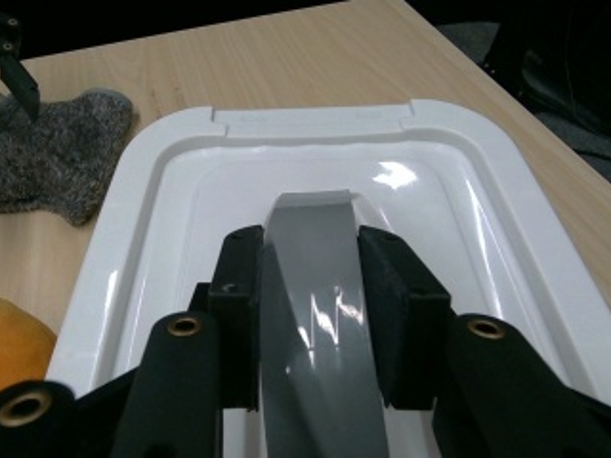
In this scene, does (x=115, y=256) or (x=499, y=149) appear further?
(x=499, y=149)

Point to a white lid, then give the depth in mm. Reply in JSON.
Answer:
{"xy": [459, 191], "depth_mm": 186}

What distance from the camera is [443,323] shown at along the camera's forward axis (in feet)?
0.24

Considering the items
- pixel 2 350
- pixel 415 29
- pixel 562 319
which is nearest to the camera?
pixel 562 319

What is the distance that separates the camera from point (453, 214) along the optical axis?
18.0 centimetres

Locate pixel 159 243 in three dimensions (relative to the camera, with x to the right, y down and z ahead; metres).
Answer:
(-0.058, 0.006, 0.161)

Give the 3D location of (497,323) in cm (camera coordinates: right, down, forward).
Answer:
(3.3, 1.6, 7.5)

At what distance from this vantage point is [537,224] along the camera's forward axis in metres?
0.17

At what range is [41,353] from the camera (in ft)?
0.58

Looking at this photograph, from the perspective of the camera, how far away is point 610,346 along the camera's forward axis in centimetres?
11.5

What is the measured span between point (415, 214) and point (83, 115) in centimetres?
31.1

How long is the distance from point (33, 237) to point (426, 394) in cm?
32.3

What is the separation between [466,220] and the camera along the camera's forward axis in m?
0.18

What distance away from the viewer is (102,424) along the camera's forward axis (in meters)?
0.06

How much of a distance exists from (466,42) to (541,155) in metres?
1.45

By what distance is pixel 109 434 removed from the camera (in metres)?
0.06

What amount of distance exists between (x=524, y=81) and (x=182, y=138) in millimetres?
1649

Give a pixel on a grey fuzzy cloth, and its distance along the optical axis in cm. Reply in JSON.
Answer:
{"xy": [27, 157], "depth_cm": 29.5}

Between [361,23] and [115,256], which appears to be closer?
[115,256]
